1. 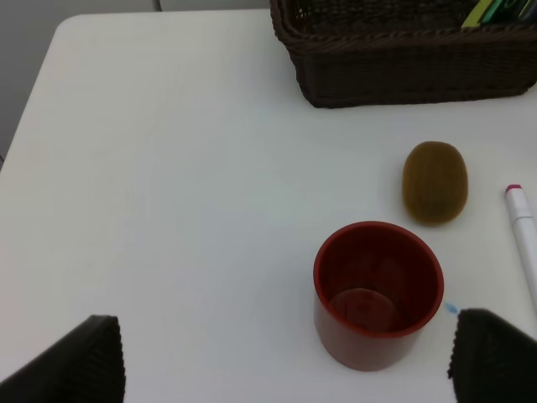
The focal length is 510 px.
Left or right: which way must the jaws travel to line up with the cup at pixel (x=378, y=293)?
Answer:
Right.
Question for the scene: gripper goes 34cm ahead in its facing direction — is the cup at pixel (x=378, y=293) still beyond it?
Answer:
No.
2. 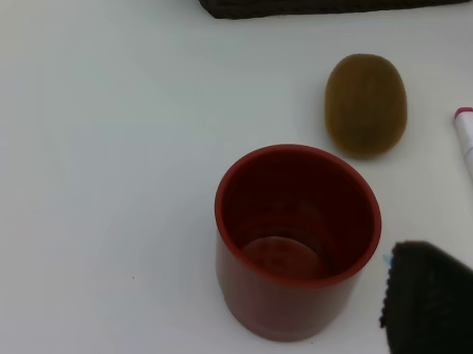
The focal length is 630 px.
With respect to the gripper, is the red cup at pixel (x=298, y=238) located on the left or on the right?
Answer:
Right.
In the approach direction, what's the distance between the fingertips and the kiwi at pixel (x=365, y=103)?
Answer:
Around 30.4cm.
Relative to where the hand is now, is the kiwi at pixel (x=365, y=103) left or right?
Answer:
Right.
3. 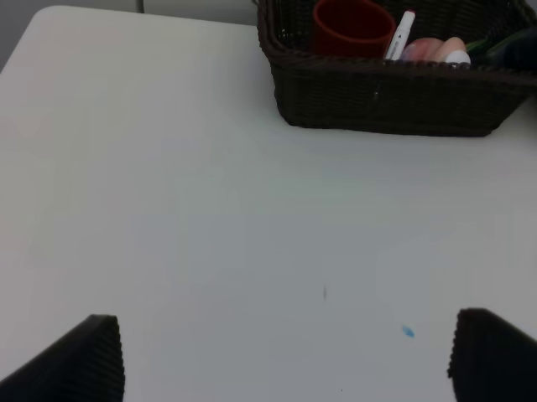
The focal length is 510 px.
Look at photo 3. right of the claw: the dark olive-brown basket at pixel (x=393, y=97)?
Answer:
Yes.
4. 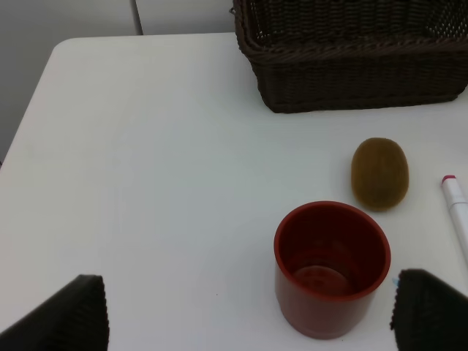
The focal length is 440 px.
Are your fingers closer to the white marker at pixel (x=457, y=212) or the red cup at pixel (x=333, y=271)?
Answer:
The red cup.
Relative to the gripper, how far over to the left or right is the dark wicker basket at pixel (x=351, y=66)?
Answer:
Right by 12.0cm.
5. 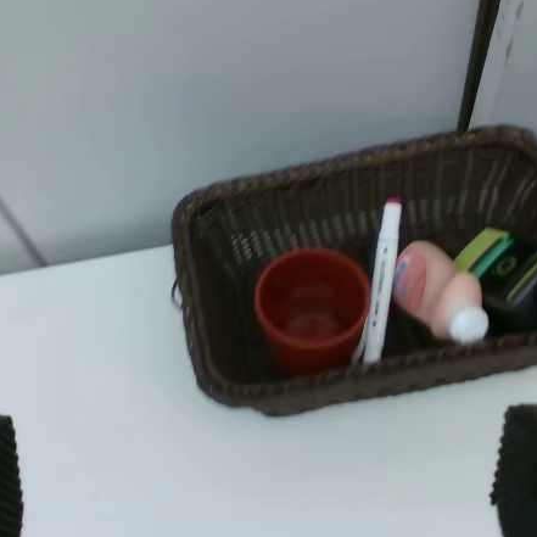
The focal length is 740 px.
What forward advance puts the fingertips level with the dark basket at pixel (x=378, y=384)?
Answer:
Around 31.5cm.
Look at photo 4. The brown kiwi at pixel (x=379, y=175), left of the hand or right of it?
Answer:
Right.
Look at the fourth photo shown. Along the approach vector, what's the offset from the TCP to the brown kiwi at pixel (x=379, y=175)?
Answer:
Around 30.2cm.
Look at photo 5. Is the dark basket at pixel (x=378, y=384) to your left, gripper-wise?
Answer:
No.
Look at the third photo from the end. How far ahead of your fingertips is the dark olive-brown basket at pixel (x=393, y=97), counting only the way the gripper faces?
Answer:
Around 40.2cm.
